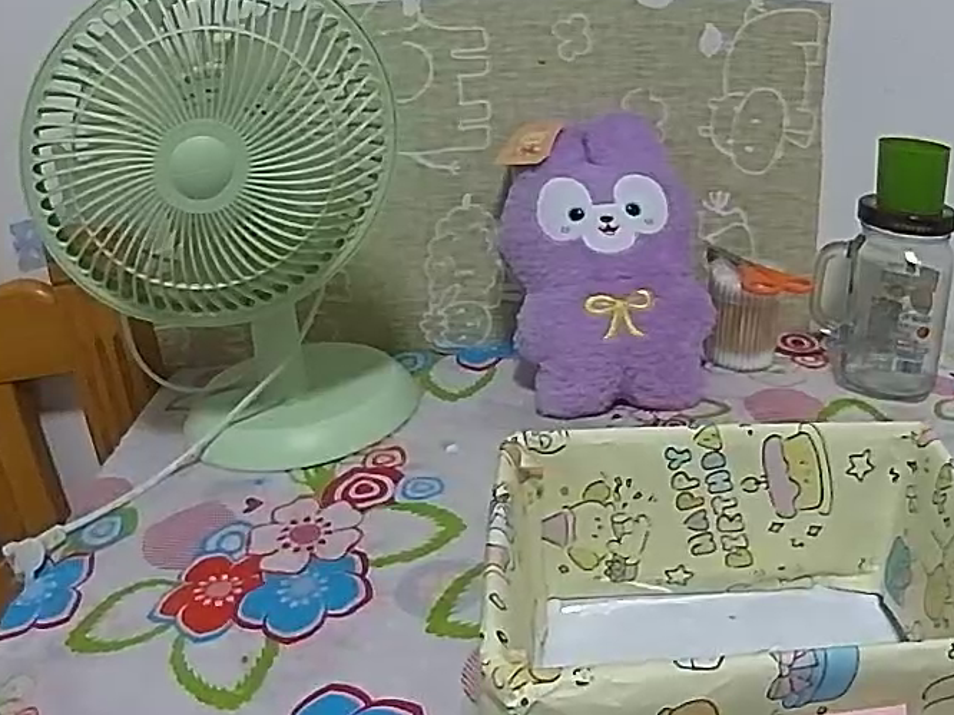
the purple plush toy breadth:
124 millimetres.
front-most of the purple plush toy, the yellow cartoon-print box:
The yellow cartoon-print box.
